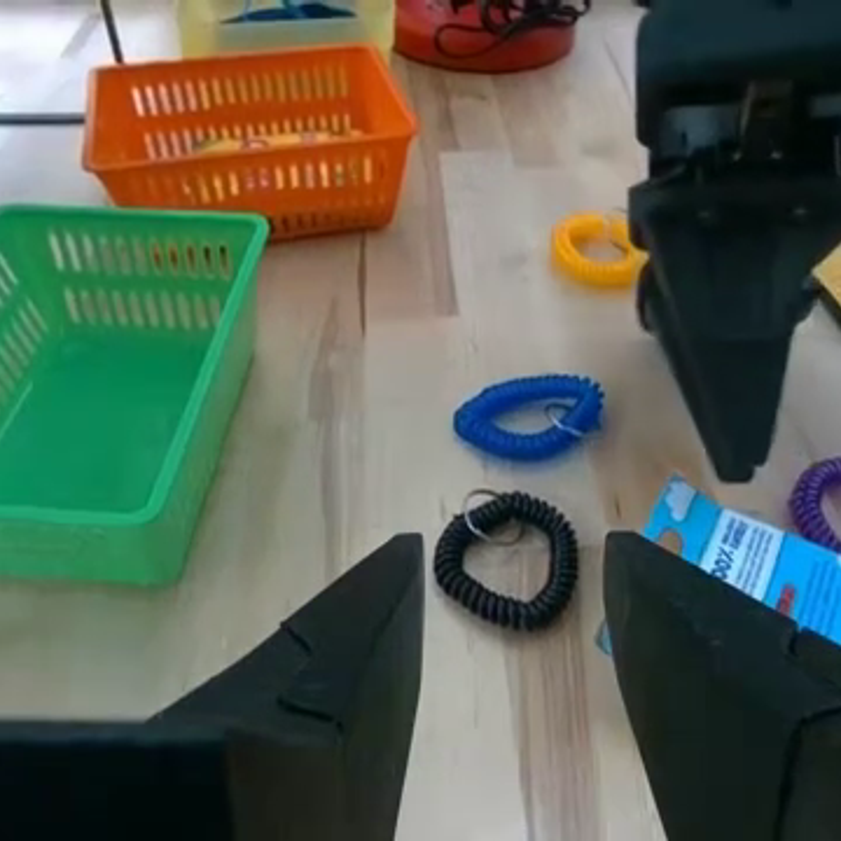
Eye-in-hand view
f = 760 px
fingertip approach distance the green tray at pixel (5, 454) (centimeters) = 17
the green tray left-right relation to gripper = left
